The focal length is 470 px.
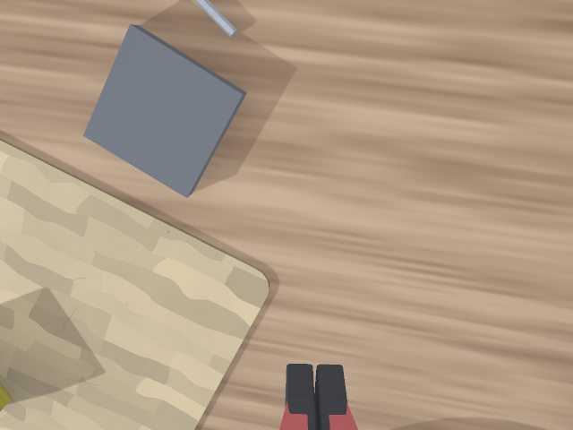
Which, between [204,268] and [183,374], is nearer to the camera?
[204,268]

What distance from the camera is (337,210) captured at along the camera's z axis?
195 millimetres

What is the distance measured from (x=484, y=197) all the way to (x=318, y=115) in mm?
74

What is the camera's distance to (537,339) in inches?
7.97

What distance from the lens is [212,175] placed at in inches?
7.76

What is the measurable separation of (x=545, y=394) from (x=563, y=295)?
5.0 cm

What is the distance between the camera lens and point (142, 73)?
179 mm

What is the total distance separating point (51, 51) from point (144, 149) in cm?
5.4

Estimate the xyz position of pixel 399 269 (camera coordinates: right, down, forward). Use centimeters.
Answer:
(4.8, 2.3, 20.0)

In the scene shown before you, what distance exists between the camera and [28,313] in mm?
231

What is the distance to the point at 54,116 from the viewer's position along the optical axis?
0.198m

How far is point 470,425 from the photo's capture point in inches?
8.71

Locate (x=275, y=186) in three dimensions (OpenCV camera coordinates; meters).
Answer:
(-0.005, -0.012, 0.195)

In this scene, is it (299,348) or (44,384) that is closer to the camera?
(299,348)

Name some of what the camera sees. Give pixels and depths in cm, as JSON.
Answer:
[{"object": "tile", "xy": [163, 111], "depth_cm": 18.3}]

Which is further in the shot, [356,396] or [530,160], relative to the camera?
[356,396]

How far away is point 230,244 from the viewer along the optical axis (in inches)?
8.13

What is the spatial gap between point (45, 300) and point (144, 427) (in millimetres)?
84
